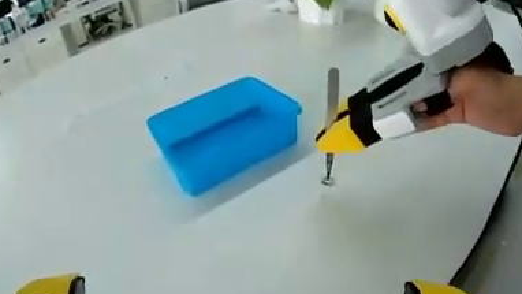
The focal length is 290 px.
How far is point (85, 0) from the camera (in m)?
3.346
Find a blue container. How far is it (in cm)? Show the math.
Position in the image: (241, 122)
Edge pixels: (167, 160), (288, 96)
Apparent span = sqrt((288 - 167)**2 + (160 - 96)**2) = 137 px
Actual span ~ 18.1 cm
Distance = focal length * actual span / apparent span = 290 * 18.1 / 137 = 38.3 cm
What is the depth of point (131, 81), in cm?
60.4
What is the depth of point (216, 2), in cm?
238.2
